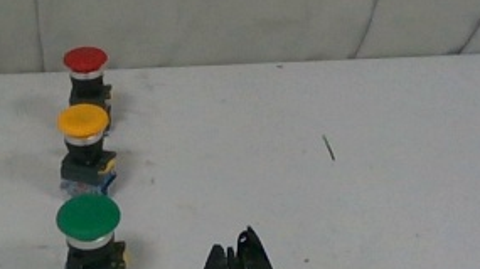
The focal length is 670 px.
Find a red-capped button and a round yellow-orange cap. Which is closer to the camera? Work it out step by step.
Red-capped button: pixel (86, 58), depth ≈ 58.4 cm
Round yellow-orange cap: pixel (81, 120), depth ≈ 49.2 cm
Compare the depths: 49.2 < 58.4
Closer: round yellow-orange cap
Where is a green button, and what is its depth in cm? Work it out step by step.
Position in the image: (90, 217)
Endpoints: (63, 229), (114, 204)
Span in the image = √((114 - 63)² + (229 - 204)²) = 57 px
Actual span ≈ 3.5 cm
Depth = focal length · actual span / span in the image = 670 · 3.5 / 57 = 41.1 cm
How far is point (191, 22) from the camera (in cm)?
68.4
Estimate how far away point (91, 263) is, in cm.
40.6
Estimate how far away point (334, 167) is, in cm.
56.5
